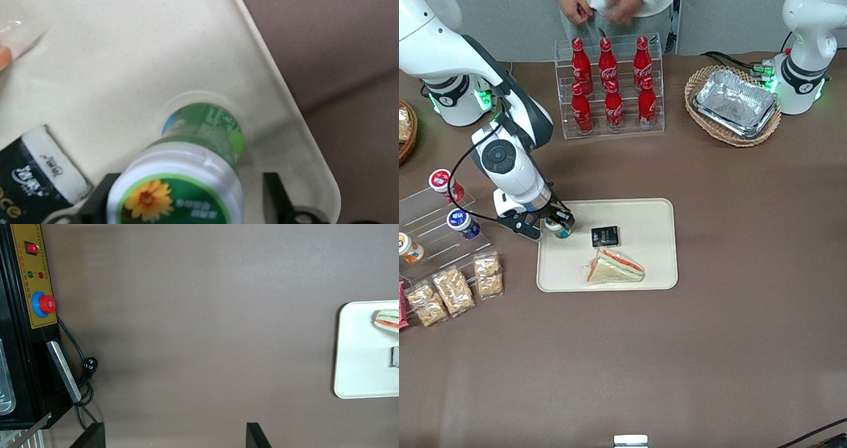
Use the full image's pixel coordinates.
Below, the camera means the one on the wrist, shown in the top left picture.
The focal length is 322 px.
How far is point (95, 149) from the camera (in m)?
0.213
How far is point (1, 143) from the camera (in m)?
0.220
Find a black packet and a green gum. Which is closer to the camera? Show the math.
Black packet: at (15, 184), depth ≈ 19.2 cm
Green gum: at (182, 191), depth ≈ 12.0 cm
Comparison: 12.0 < 19.2
Closer: green gum
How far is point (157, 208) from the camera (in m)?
0.123
